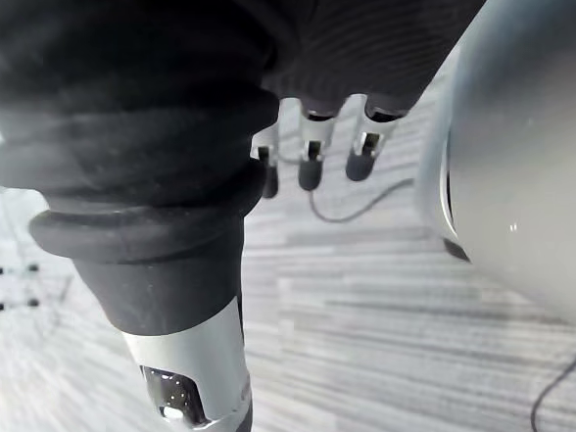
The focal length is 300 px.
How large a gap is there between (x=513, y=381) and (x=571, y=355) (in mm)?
97

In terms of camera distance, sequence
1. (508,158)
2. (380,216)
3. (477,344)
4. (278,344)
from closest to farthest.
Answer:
(508,158) → (477,344) → (380,216) → (278,344)

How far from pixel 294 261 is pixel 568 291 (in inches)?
26.59

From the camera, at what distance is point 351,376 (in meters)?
0.68

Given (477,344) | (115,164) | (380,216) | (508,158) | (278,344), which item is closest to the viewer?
(115,164)

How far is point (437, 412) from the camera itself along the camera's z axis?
0.56m

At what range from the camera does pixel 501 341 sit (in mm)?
510

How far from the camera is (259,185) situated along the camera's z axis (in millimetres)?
64

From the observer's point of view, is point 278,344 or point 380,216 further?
point 278,344

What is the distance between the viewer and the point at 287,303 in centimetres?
80.0

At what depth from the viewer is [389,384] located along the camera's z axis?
62.4 cm

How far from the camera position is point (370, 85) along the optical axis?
8.5cm

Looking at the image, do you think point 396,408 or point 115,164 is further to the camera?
point 396,408

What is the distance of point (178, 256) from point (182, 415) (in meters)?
0.04

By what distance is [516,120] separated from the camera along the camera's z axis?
5.08 inches

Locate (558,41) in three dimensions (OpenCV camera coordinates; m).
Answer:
(0.102, -0.066, 0.112)

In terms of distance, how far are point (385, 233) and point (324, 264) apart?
17.0 cm

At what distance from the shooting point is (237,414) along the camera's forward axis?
0.08 m

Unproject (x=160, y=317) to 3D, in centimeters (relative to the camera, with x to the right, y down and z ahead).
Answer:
(-2.8, 2.2, 6.3)

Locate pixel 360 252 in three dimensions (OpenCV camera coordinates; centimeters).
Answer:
(16.5, 8.3, 67.4)

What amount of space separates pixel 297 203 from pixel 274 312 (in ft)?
1.02

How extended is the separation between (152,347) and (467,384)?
652 mm

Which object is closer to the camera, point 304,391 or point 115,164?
point 115,164
